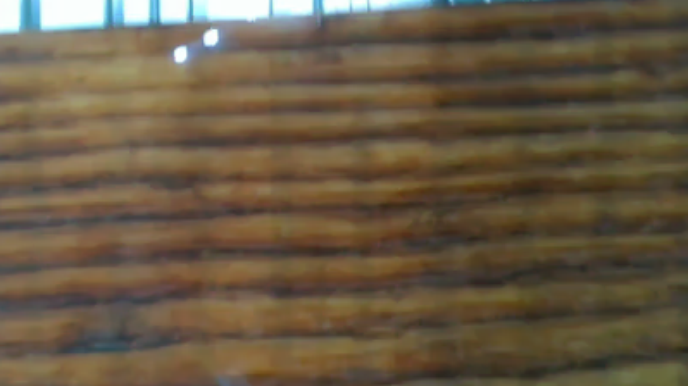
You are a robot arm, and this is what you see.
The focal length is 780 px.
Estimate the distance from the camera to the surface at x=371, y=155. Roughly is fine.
38 cm.

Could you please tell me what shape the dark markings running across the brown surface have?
They are long, thin, slightly wavy stripes.

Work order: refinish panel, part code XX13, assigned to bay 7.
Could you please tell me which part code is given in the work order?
The part code given in the work order is XX13.

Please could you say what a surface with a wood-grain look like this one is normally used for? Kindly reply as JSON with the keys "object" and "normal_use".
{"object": "wood-grain surface", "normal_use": "commonly used for furniture such as tabletops, or for flooring or panelling"}

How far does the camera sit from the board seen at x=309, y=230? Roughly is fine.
38 cm.

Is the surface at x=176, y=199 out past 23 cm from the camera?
Yes.

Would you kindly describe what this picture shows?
It is a blurry close view of a glossy brown surface with dark horizontal streaks like wood grain, with two small bright spots near the top left and a pale strip broken by dark vertical lines along the top edge.

